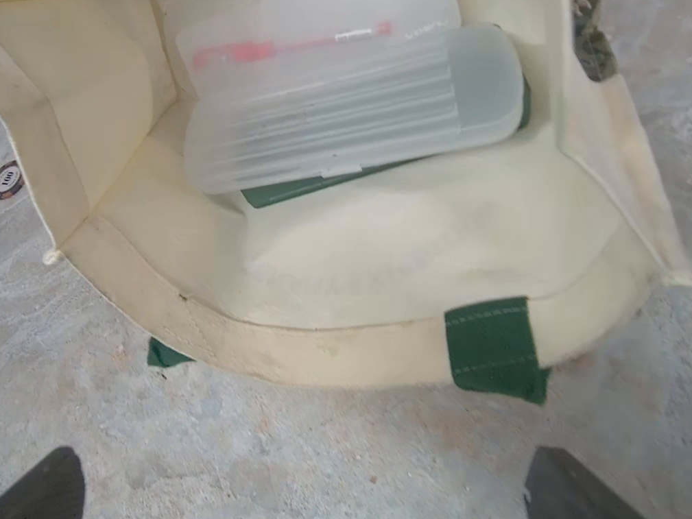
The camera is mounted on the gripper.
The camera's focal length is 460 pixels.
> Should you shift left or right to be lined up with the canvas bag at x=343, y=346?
right
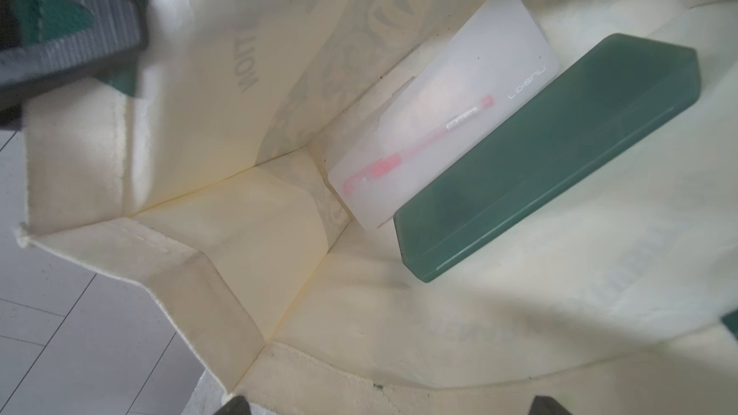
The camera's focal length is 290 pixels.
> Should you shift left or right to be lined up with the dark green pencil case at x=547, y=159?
right
